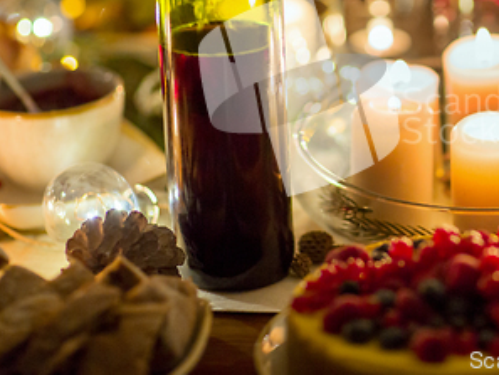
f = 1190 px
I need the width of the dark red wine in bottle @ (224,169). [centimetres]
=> 7.0 cm
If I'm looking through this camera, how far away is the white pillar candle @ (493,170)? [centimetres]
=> 84.2 cm
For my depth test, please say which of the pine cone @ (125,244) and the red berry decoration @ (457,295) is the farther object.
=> the pine cone
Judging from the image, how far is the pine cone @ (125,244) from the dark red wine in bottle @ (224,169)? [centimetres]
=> 7.9 cm
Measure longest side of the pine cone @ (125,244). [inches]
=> 2.9 in
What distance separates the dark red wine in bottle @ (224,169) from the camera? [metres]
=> 0.784 m
